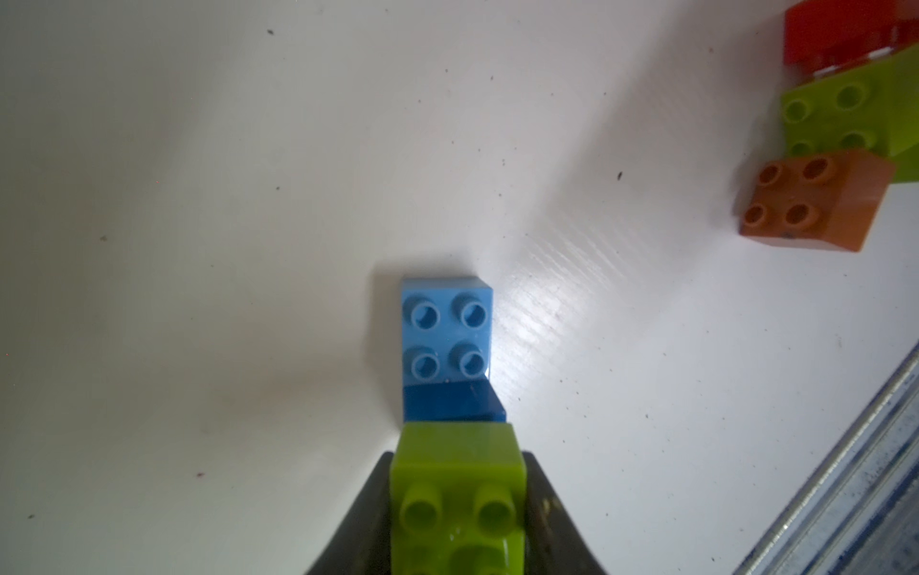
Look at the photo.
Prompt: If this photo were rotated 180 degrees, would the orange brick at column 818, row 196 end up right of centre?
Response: no

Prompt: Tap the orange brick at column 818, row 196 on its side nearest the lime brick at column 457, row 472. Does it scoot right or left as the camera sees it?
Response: right

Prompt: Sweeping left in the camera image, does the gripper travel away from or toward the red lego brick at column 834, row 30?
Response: away from

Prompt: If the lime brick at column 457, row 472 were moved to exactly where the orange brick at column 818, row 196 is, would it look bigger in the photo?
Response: no

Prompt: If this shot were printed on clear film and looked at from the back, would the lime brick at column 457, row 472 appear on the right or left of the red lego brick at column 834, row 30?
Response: right

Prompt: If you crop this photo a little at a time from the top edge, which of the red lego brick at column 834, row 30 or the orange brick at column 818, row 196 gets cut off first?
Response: the red lego brick

